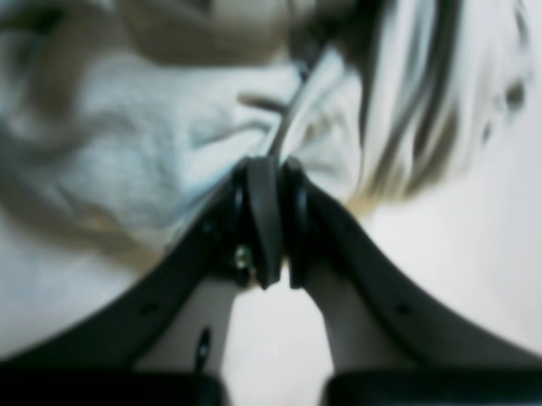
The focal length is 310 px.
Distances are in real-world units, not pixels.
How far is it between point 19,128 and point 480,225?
0.739 feet

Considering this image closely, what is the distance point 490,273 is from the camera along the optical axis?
0.180 metres

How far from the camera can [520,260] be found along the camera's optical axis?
182mm

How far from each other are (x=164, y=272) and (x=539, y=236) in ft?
0.716

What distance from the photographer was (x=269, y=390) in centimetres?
16.6

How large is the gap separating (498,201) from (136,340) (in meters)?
0.196

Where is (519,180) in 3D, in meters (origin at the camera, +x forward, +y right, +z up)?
(0.173, 0.143, 0.013)

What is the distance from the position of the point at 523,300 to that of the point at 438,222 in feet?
0.282

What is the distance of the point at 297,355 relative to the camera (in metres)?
0.165

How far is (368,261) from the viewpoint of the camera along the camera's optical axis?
0.070 meters

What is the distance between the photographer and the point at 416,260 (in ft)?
0.553

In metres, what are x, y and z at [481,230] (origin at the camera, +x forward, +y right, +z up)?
(0.174, 0.120, -0.016)

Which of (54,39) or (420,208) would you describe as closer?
(54,39)

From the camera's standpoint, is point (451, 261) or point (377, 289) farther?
point (451, 261)

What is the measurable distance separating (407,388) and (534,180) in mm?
198

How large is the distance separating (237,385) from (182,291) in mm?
125

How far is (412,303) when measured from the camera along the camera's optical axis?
0.058m

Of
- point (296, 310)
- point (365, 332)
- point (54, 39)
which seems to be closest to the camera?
point (365, 332)

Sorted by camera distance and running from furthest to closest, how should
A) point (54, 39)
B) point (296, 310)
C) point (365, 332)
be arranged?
point (296, 310) > point (54, 39) > point (365, 332)

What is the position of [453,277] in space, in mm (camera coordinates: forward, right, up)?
(175, 105, -43)

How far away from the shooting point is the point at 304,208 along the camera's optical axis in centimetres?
9.5

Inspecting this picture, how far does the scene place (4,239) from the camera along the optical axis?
131 mm

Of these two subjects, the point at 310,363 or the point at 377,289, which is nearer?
the point at 377,289
